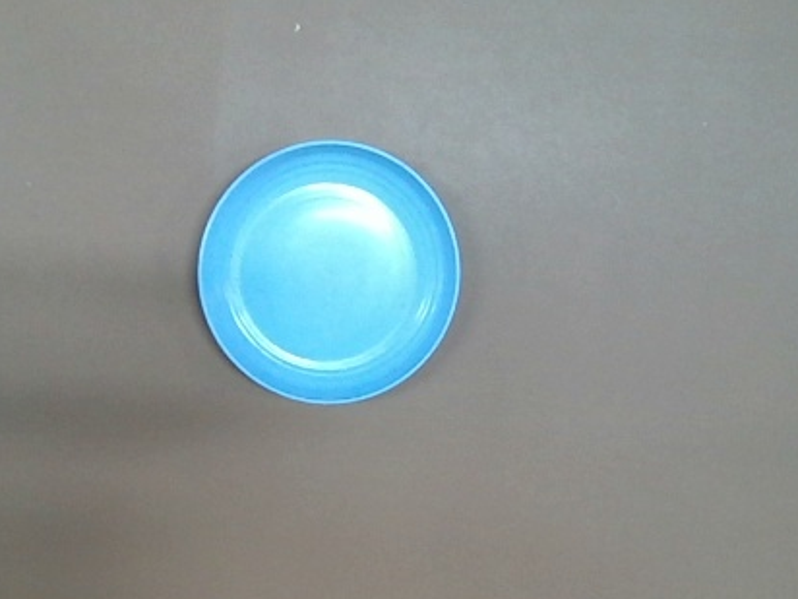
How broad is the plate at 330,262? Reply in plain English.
Best guess: 19.8 centimeters.

